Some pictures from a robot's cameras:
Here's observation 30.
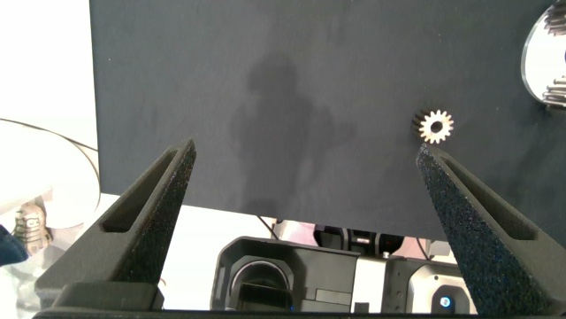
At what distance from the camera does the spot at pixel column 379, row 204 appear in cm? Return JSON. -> {"answer_cm": 41.7}
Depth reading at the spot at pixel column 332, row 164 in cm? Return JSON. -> {"answer_cm": 39.7}
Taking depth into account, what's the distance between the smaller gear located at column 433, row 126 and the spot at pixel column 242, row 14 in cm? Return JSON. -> {"answer_cm": 27.3}
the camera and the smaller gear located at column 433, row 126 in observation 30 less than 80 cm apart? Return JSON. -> {"answer": true}
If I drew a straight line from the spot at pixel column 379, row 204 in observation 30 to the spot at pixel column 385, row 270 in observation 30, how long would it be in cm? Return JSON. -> {"answer_cm": 15.9}
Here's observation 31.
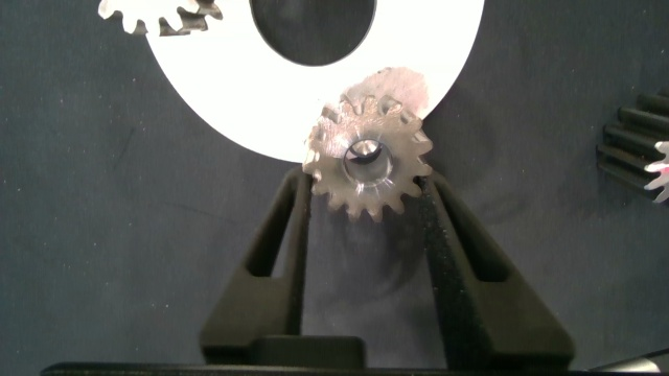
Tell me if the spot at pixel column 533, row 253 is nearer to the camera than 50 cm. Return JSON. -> {"answer": true}
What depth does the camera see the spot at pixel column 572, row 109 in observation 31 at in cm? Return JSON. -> {"answer_cm": 16.8}
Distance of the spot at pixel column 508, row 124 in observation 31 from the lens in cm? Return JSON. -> {"answer_cm": 17.0}
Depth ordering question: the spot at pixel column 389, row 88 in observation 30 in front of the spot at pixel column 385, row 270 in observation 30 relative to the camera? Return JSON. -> {"answer": true}
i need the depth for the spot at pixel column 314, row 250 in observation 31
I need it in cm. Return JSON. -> {"answer_cm": 19.5}
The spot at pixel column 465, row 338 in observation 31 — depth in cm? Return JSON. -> {"answer_cm": 7.7}
